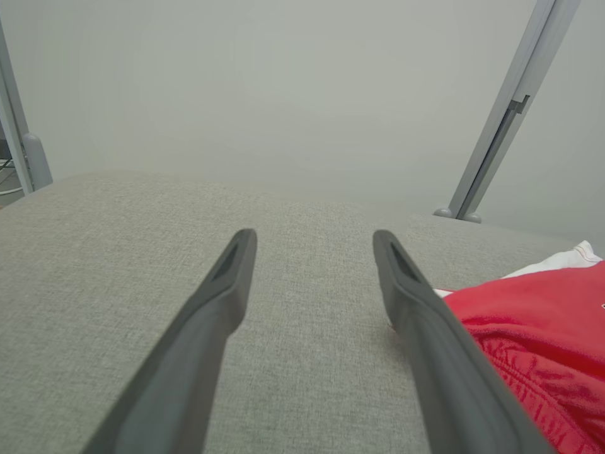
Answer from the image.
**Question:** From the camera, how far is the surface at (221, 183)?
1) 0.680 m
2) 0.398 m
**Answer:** 2

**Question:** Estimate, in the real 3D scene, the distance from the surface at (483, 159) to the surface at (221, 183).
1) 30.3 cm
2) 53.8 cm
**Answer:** 2

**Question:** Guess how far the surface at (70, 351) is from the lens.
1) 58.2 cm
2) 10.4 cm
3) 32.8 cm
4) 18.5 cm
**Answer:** 4

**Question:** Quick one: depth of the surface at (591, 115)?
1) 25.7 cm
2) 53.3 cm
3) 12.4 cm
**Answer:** 2

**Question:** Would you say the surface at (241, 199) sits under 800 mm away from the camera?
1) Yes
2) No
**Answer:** 1

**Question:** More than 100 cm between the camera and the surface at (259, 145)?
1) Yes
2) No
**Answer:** 2

